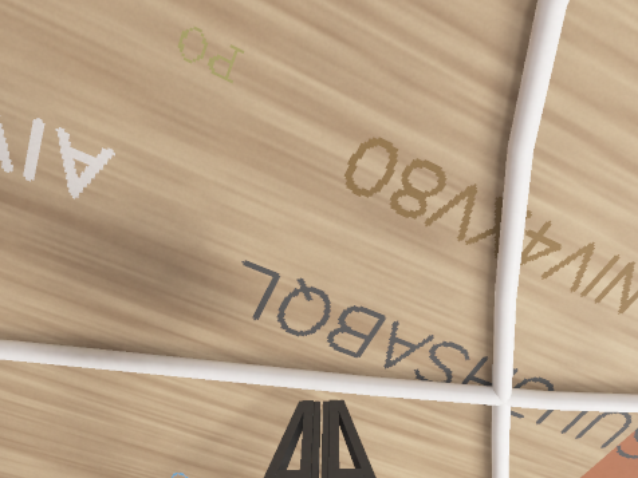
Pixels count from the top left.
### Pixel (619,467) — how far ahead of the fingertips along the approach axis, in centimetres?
2.2 cm

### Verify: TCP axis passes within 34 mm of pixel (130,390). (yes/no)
no

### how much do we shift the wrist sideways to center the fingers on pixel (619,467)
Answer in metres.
right 0.117 m

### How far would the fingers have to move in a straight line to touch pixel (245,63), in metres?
0.097 m

